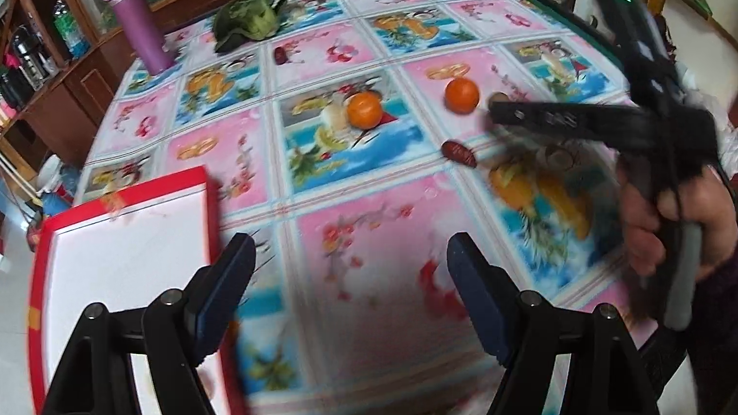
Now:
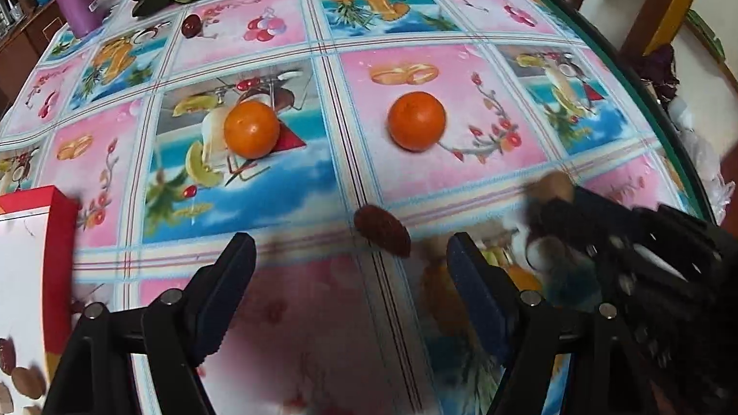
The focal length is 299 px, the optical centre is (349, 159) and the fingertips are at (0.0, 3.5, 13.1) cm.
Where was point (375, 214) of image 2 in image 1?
[453, 146]
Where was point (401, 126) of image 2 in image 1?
[454, 100]
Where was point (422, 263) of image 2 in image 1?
[485, 170]
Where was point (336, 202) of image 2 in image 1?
[427, 145]
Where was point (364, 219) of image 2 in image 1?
[448, 149]
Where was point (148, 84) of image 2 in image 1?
[260, 98]
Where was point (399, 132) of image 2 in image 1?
[453, 104]
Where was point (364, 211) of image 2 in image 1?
[447, 145]
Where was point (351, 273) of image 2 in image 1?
[447, 180]
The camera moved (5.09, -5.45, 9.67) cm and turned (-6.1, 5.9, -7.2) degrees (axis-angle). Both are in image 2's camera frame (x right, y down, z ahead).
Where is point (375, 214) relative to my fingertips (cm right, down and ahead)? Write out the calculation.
In image 1: (453, 146)
Lens distortion: small
Corrected for the turn = (453, 146) rotated by (6.1, -5.9, 7.2) degrees = (423, 126)
Parallax in y = 126 - 214 = -88 px
Pixels from centre = 126 - 159 = -33 px
Depth = (focal length × move down - pixels from centre × move ahead) / parallax = (299 × (-5.45) - (-33) × 9.67) / (-88) = (-1629.55 - (-319.11)) / (-88) = -1310.44 / (-88) = 14.9 cm
Right of the camera = (x - centre x) × depth / focal length = (375 - 349) × 14.9 / 299 = 1.3 cm
Down from the camera = (y - centre y) × depth / focal length = (214 - 159) × 14.9 / 299 = 2.7 cm
From the fingertips = (right, down, depth) - fingertips = (1.3, 2.7, 14.9) - (0.0, 3.5, 13.1) = (1.3, -0.8, 1.8) cm
Would the fingertips close on that exact spot? no
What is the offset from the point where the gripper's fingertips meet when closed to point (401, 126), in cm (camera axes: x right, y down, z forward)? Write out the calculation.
In image 1: (454, 100)
Lens distortion: too large to triangulate
Depth ≈ 15.8 cm
Right of the camera = (x - centre x) × depth / focal length = (401 - 349) × 15.8 / 299 = 2.7 cm
Down from the camera = (y - centre y) × depth / focal length = (126 - 159) × 15.8 / 299 = -1.7 cm
From the fingertips = (right, down, depth) - fingertips = (2.7, -1.7, 15.8) - (0.0, 3.5, 13.1) = (2.7, -5.2, 2.7) cm
Would the fingertips close on that exact spot? no
